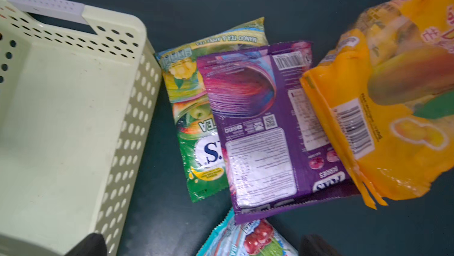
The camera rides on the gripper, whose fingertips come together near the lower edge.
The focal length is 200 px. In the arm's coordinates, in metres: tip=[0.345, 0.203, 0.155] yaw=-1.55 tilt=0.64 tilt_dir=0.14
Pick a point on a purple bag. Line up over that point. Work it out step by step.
Purple bag: at (257, 129)
Going straight down, the gripper lands at: (210, 200)
Error right in the picture ≈ 0.050 m
Error up in the picture ≈ 0.072 m
Picture right, in the arm's axes = (cos(yaw), sin(yaw)) = (cos(-1.55), sin(-1.55)) = (0.021, -1.000)
Picture up, in the arm's axes = (-sin(yaw), cos(yaw)) = (1.000, 0.021)
Move = error right × picture right + error up × picture up = 0.050 × (0.021, -1.000) + 0.072 × (1.000, 0.021) = (0.073, -0.048) m
New position = tip + move = (0.345, 0.203) + (0.073, -0.048) = (0.418, 0.155) m
Length of the move = √(0.073² + (-0.048)²) = 0.087 m
Lined up before the move (within 0.02 m)? 0.087 ≥ 0.02, so no
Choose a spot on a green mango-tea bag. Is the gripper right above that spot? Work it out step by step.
Green mango-tea bag: at (194, 110)
Going straight down, the gripper lands at: (210, 200)
Error right in the picture ≈ -0.018 m
Error up in the picture ≈ 0.096 m
Picture right, in the arm's axes = (cos(yaw), sin(yaw)) = (cos(-1.55), sin(-1.55)) = (0.021, -1.000)
Picture up, in the arm's axes = (-sin(yaw), cos(yaw)) = (1.000, 0.021)
Move = error right × picture right + error up × picture up = -0.018 × (0.021, -1.000) + 0.096 × (1.000, 0.021) = (0.096, 0.020) m
New position = tip + move = (0.345, 0.203) + (0.096, 0.020) = (0.441, 0.223) m
Length of the move = √(0.096² + 0.020²) = 0.098 m
Lined up (within 0.02 m)? 0.098 ≥ 0.02, so no
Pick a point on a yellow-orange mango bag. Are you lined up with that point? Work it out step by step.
Yellow-orange mango bag: at (404, 94)
Going straight down, the gripper lands at: (210, 200)
Error right in the picture ≈ 0.178 m
Error up in the picture ≈ 0.097 m
Picture right, in the arm's axes = (cos(yaw), sin(yaw)) = (cos(-1.55), sin(-1.55)) = (0.021, -1.000)
Picture up, in the arm's axes = (-sin(yaw), cos(yaw)) = (1.000, 0.021)
Move = error right × picture right + error up × picture up = 0.178 × (0.021, -1.000) + 0.097 × (1.000, 0.021) = (0.101, -0.176) m
New position = tip + move = (0.345, 0.203) + (0.101, -0.176) = (0.446, 0.027) m
Length of the move = √(0.101² + (-0.176)²) = 0.203 m
Lined up (within 0.02 m)? 0.203 ≥ 0.02, so no
